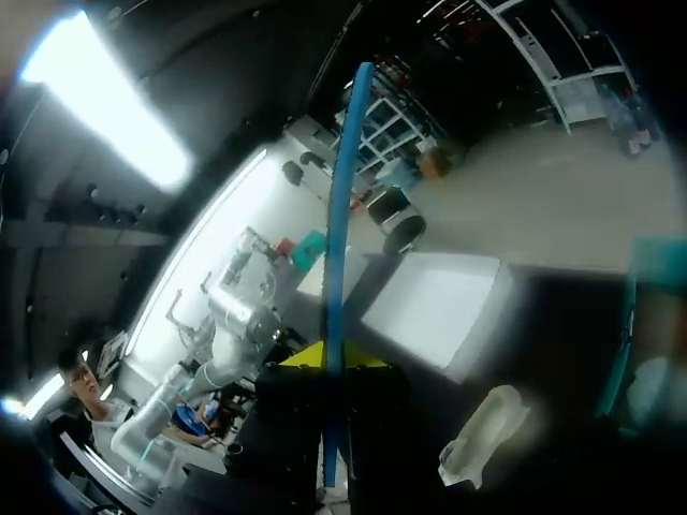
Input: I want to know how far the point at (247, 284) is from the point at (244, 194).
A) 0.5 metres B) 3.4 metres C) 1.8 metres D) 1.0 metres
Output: C)
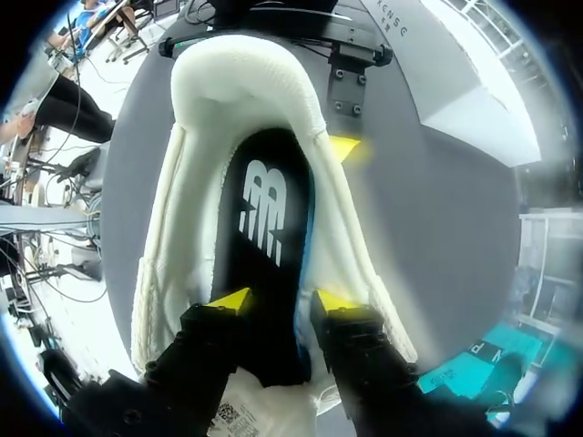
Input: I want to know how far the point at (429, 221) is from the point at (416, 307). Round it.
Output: 0.1 metres
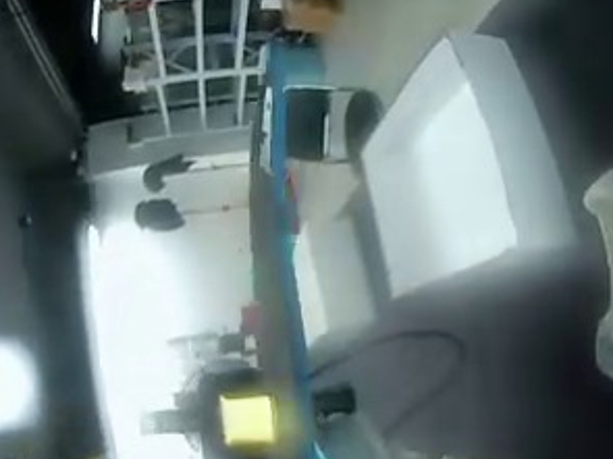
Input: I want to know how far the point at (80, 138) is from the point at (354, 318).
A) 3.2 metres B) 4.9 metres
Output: B)
